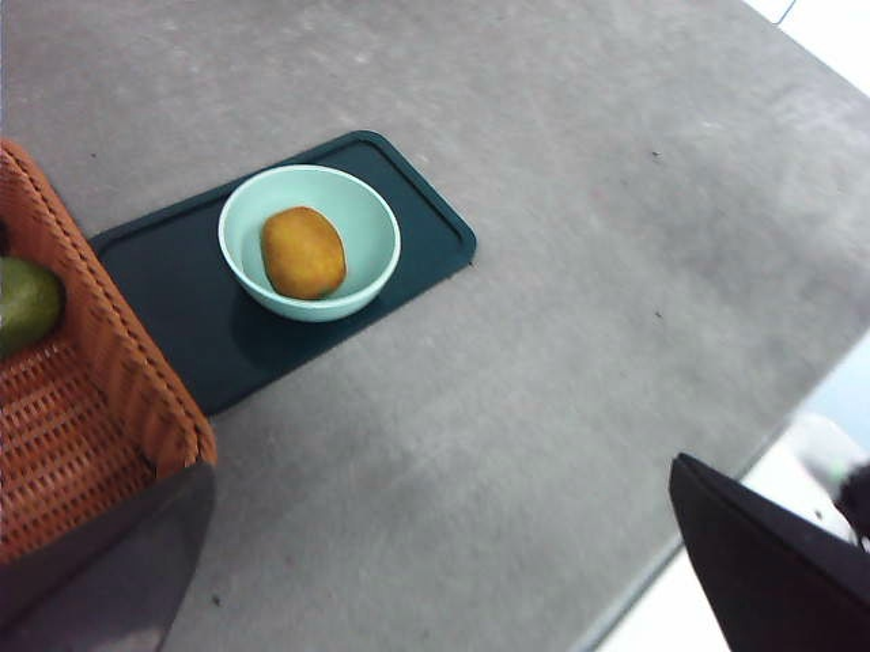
[INFO] depth reading for the bowl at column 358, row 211: 467 mm
[INFO] forward gap from the gripper tips along the gripper's axis to the green fruit at column 31, row 291: 242 mm
[INFO] lateral correction for the green fruit at column 31, row 291: left by 242 mm
[INFO] gripper lateral delta to the bowl: left by 67 mm
